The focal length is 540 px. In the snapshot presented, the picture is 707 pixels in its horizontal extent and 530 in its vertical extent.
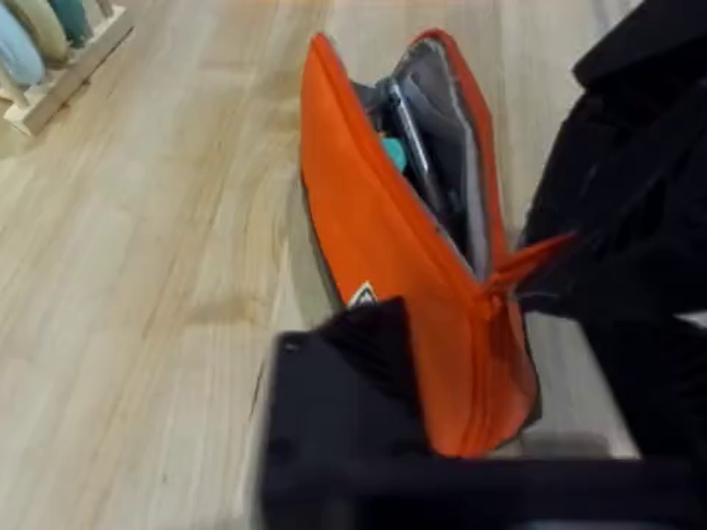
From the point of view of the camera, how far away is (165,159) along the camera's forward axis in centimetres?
35.6

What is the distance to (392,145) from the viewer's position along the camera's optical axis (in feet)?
0.992

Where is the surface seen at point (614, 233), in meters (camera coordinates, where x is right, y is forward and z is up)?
(0.061, 0.122, 0.007)

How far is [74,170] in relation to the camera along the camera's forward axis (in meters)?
0.352

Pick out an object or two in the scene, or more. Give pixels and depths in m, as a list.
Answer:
- bag [392,221]: 0.213 m
- wooden stand [50,102]: 0.372 m

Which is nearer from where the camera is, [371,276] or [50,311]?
[371,276]

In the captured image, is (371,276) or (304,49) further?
(304,49)

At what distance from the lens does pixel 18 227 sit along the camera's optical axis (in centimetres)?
32.8

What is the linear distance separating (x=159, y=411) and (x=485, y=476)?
208 millimetres

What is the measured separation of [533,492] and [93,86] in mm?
406

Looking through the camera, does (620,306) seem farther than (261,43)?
No

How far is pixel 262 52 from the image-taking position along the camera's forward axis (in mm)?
413

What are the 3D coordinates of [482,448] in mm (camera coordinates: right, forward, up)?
(51, 211, -73)

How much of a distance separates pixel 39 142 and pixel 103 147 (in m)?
0.044

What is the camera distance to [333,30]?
42.8 cm

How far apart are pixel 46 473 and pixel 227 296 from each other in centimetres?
11.8

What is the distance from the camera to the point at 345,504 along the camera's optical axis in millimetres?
105

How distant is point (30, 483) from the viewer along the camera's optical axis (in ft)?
0.824
